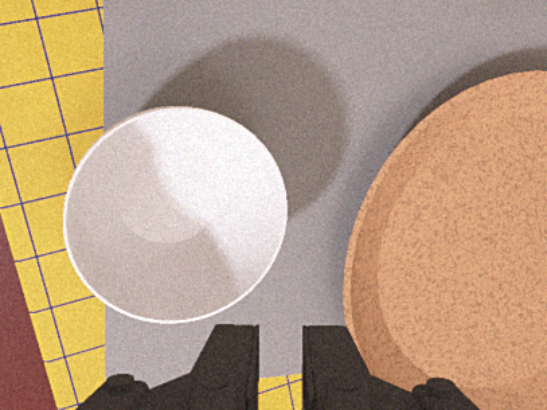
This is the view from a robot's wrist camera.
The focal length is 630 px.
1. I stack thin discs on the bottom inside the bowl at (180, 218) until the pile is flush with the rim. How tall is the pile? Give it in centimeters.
4 cm
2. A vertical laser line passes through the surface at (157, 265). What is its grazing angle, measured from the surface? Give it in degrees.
44 degrees
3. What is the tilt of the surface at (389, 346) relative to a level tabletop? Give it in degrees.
31 degrees
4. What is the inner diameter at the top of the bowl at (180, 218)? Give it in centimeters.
8 cm
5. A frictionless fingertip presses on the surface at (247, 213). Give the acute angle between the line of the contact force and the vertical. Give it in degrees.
52 degrees
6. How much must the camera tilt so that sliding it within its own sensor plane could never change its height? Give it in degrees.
22 degrees
